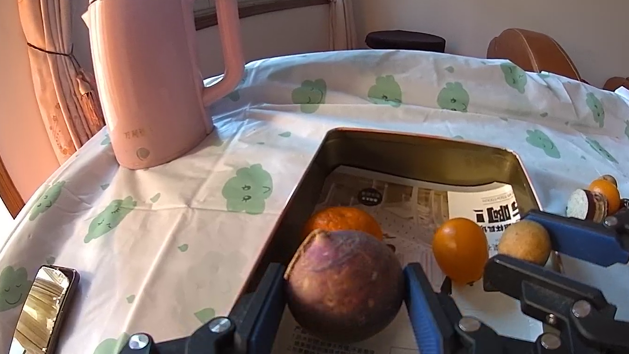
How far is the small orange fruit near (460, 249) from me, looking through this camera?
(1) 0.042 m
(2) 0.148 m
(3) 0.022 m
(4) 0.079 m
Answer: (2) 0.148 m
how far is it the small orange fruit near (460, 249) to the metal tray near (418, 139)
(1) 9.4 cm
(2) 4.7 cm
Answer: (1) 9.4 cm
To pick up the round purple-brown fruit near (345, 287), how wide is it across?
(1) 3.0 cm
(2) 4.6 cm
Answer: (2) 4.6 cm
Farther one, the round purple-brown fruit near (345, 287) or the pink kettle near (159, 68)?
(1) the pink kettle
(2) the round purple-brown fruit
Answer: (1) the pink kettle
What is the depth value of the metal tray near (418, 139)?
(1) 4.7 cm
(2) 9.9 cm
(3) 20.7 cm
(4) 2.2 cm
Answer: (3) 20.7 cm
